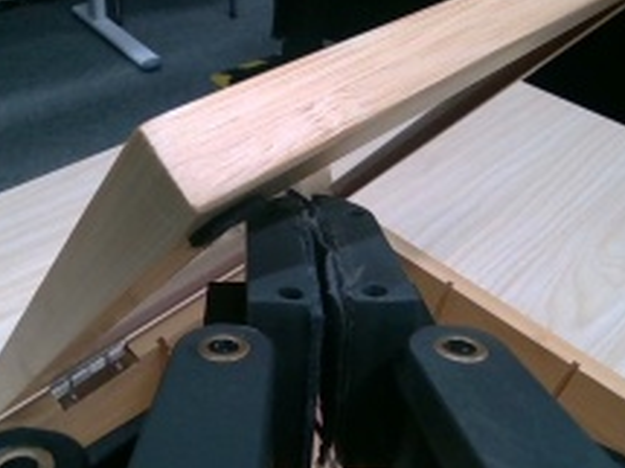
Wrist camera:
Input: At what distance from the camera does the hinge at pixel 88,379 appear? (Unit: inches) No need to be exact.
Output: 10 in from the camera.
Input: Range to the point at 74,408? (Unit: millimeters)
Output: About 261 mm.
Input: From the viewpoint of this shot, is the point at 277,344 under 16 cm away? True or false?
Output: True.
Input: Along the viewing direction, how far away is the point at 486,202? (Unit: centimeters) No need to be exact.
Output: Maybe 54 cm.
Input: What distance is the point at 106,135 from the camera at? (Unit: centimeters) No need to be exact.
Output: That's 163 cm.
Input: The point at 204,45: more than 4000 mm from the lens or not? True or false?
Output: False.
